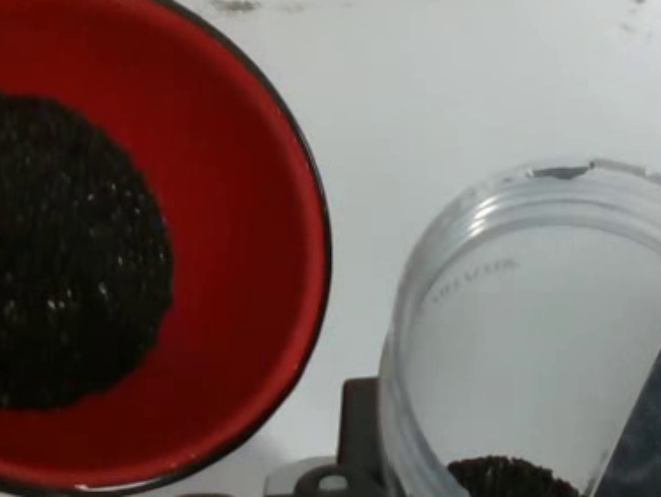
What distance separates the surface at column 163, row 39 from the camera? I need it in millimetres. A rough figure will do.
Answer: Approximately 338 millimetres.
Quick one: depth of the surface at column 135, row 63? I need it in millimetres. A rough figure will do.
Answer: Approximately 345 millimetres.
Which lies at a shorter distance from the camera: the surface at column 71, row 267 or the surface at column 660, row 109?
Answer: The surface at column 71, row 267.
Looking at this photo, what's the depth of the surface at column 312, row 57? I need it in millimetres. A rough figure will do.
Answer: Approximately 428 millimetres.
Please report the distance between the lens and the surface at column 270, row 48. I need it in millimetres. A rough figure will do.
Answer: Approximately 420 millimetres.
